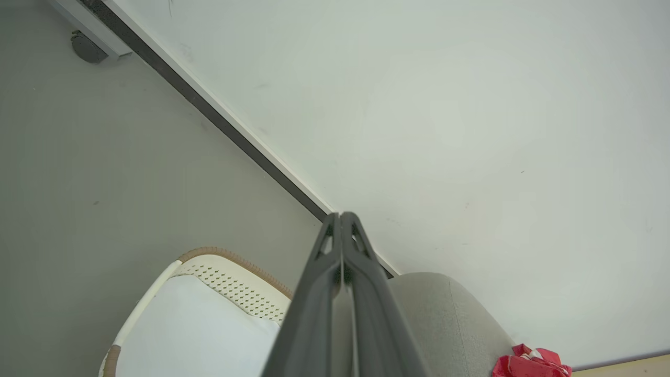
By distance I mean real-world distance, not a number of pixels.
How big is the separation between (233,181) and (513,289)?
3.598ft

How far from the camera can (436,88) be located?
23.52 inches

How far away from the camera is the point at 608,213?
721mm

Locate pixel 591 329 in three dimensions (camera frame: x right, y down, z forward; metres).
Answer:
(1.146, 0.583, 1.078)

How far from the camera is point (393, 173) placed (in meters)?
0.75

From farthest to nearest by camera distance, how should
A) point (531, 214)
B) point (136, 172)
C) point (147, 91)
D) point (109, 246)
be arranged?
point (531, 214)
point (147, 91)
point (136, 172)
point (109, 246)

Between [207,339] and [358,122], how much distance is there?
576 millimetres

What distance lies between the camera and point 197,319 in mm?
428

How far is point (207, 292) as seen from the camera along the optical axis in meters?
0.46

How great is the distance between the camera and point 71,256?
372mm

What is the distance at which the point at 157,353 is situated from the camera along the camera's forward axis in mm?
369

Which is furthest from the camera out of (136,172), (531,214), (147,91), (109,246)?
(531,214)

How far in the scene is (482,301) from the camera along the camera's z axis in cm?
105.4

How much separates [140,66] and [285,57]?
37.4 centimetres

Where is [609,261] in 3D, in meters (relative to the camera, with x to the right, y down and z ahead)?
(0.937, 0.214, 0.828)

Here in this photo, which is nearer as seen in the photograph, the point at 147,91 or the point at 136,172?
the point at 136,172

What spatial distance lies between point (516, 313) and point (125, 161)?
145.9 cm

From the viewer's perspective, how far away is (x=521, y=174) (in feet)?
2.28

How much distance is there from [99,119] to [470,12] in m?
0.78

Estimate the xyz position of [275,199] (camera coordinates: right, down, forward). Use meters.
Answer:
(-0.183, 0.001, 0.780)

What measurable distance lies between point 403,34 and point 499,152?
0.39 m

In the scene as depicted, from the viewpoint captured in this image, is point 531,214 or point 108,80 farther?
point 531,214

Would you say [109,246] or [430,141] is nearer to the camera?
[109,246]
